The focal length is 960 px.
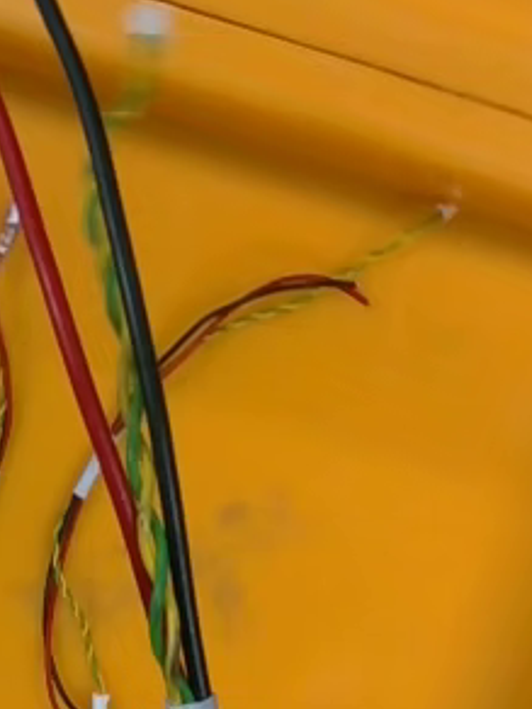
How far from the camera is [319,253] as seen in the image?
29.5cm

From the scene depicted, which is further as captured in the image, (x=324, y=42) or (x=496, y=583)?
(x=496, y=583)

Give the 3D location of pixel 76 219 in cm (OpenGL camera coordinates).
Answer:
(-5.7, 3.9, -29.4)

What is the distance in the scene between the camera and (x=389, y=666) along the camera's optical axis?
1.037 feet

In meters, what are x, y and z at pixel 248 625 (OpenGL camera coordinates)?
(-0.006, -0.091, -0.314)

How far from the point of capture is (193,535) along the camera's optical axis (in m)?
0.309

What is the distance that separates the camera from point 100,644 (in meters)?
0.315

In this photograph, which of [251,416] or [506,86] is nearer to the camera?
[506,86]

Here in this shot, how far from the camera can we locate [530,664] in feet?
1.036

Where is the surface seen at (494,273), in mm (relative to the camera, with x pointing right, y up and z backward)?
(68, 23, -296)

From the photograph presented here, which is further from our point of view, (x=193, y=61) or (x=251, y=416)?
(x=251, y=416)

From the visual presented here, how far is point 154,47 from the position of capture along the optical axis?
0.739 ft

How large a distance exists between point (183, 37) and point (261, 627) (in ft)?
0.607

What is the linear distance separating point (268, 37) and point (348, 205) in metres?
0.077

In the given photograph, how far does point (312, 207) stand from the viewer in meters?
0.293

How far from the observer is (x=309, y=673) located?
31.6cm

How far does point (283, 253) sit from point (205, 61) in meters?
0.080

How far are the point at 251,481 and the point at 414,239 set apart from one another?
0.294 ft

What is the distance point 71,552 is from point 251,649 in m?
0.069

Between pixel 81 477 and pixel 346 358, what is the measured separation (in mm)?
92

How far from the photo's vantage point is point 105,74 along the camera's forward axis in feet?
0.776
